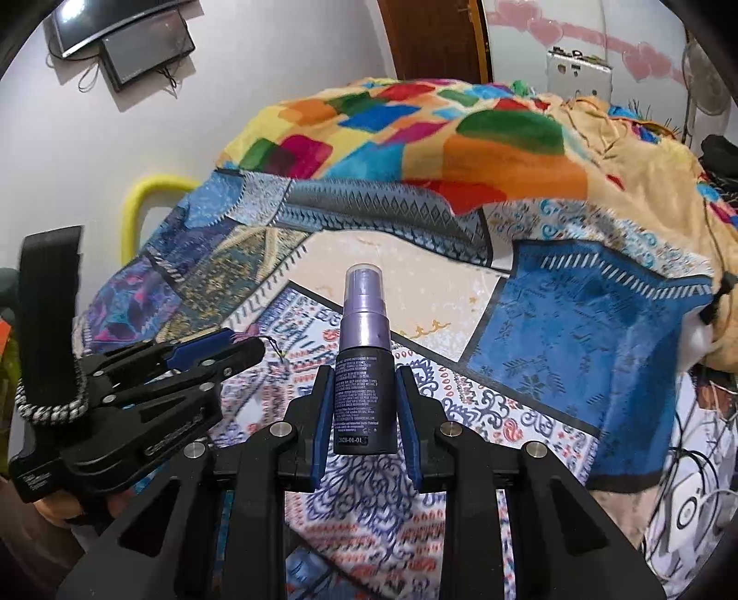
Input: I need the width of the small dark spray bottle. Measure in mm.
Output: roughly 23 mm
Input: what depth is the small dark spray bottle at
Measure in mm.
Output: roughly 100 mm
